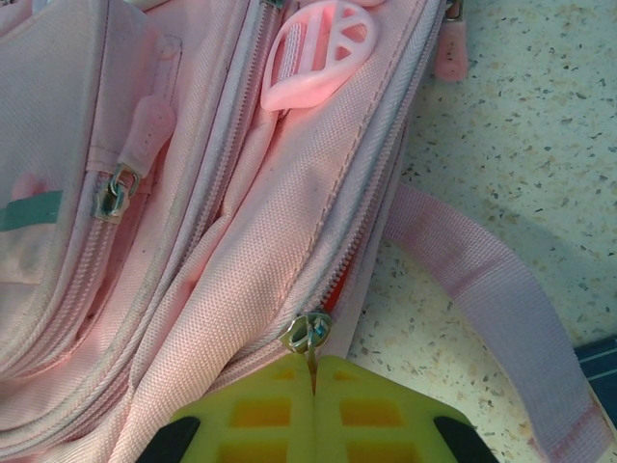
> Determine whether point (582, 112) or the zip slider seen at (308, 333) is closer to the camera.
zip slider seen at (308, 333)
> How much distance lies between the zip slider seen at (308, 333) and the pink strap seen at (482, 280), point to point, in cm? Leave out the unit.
7.2
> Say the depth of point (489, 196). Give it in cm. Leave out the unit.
15.3
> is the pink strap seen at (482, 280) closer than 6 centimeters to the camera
no
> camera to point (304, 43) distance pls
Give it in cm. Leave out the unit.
11.6
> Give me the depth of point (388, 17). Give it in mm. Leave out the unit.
111
